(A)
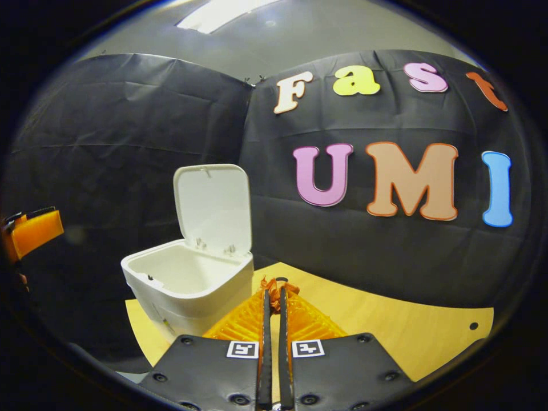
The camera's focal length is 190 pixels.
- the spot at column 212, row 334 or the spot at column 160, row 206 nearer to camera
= spot at column 212, row 334
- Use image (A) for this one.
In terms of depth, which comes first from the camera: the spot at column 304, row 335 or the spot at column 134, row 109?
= spot at column 304, row 335
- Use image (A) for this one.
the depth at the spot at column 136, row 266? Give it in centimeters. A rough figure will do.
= 26
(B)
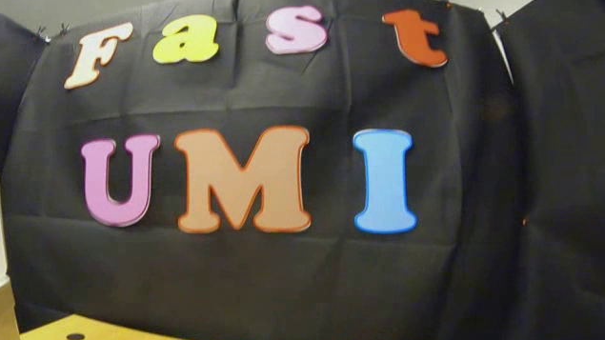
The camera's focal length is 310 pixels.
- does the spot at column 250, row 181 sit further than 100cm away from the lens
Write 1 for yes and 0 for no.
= 0
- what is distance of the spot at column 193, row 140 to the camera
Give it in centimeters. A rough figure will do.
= 85
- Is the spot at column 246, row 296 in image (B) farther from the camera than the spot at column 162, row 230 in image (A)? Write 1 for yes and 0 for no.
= 0
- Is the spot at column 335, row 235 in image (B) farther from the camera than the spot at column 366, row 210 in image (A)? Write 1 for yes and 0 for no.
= 1
